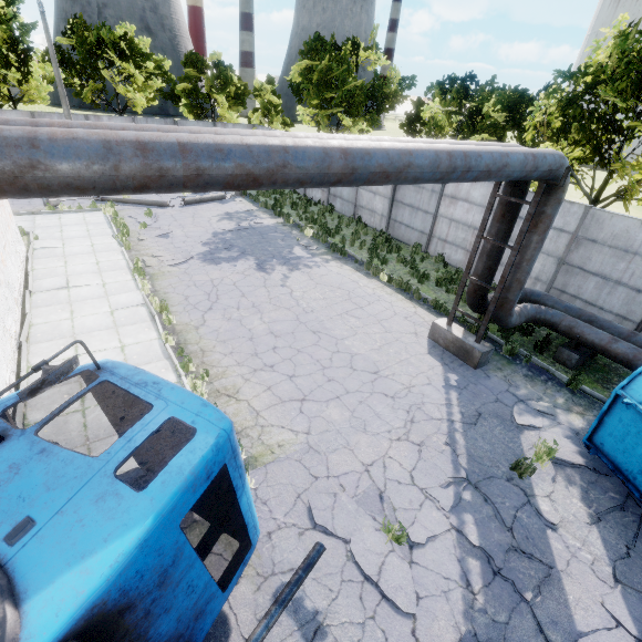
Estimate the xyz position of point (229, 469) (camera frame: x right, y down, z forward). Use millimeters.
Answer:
(-878, 1425, 3323)

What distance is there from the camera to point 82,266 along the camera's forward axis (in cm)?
1286

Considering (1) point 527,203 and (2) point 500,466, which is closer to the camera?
(2) point 500,466

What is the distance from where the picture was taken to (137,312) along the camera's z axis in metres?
10.6

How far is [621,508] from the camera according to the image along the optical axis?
6568mm

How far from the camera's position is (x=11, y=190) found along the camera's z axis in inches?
119

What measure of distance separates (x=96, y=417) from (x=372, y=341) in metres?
7.13

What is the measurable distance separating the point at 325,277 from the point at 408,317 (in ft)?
12.6

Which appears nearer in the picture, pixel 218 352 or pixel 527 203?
pixel 527 203

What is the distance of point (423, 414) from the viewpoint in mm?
8126

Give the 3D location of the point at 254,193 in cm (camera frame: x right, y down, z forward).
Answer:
(-476, -898, 2513)

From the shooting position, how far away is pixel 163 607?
2954 millimetres

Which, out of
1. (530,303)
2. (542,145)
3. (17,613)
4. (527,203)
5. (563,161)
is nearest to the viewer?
(17,613)

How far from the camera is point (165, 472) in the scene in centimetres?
274

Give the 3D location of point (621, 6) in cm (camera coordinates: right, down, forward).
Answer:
(4802, -5037, 5954)

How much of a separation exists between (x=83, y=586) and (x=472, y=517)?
593 centimetres

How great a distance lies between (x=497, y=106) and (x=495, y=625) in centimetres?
1945

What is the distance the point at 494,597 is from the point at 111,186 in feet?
23.6

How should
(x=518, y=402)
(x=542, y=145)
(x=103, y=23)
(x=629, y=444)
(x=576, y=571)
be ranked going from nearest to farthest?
1. (x=576, y=571)
2. (x=629, y=444)
3. (x=518, y=402)
4. (x=542, y=145)
5. (x=103, y=23)

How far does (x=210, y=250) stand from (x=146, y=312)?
5.47 m

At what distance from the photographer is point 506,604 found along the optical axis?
5.02 meters

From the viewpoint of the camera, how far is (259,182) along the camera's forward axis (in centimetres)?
418

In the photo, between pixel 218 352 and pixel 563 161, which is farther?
pixel 218 352
